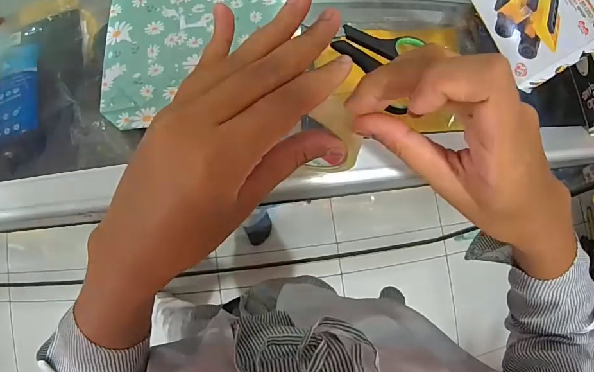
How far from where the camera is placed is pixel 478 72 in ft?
0.38

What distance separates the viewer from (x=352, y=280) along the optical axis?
1282 mm

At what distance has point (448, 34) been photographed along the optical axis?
0.49 metres

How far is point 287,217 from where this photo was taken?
1.31 metres

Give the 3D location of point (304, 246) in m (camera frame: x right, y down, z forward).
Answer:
(0.025, 0.202, 1.308)

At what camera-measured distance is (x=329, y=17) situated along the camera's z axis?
168mm

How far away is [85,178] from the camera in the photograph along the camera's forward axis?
233 millimetres

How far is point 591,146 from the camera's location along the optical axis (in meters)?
0.30

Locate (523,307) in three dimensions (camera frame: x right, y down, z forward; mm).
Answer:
(189, 99, 275)

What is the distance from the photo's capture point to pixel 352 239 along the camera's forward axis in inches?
52.64

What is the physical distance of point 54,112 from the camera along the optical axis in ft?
1.21
